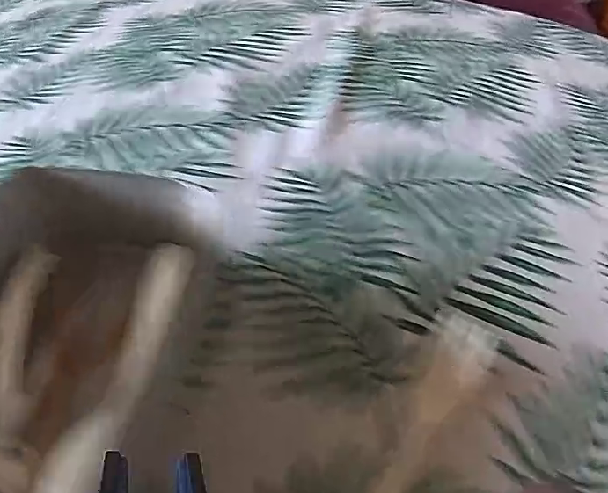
1. From the camera's point of view, which is nearer: point [523, 184] or point [467, 463]?
Point [467, 463]
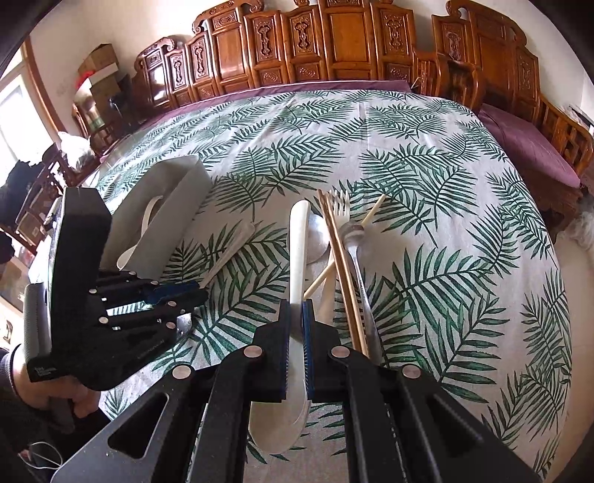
2. From the camera's point of view, which is nearer: point [355, 267] or point [416, 334]?
Point [416, 334]
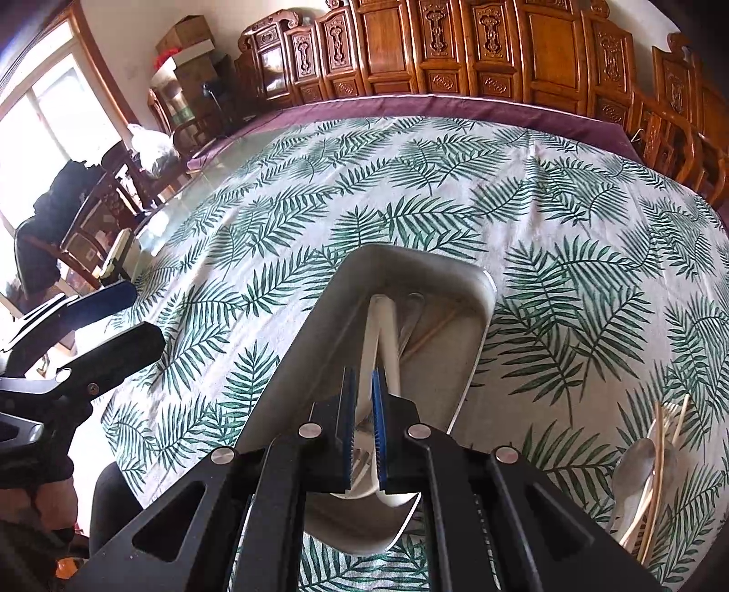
3. From the camera's point of view, which is nearer: point [399, 422] or point [522, 405]?
Point [399, 422]
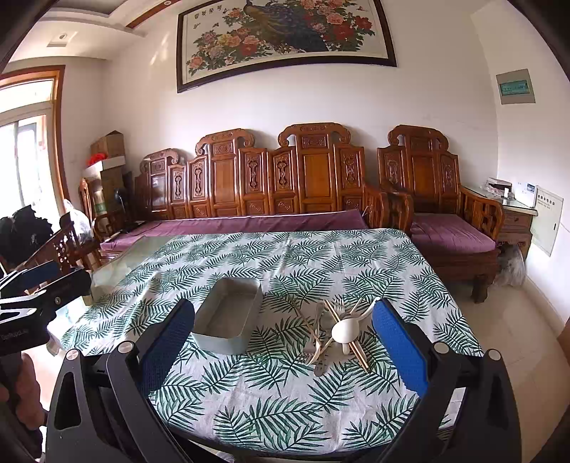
4. From the camera's point of view, which is nearer: point [294, 67] or point [387, 296]?
Point [387, 296]
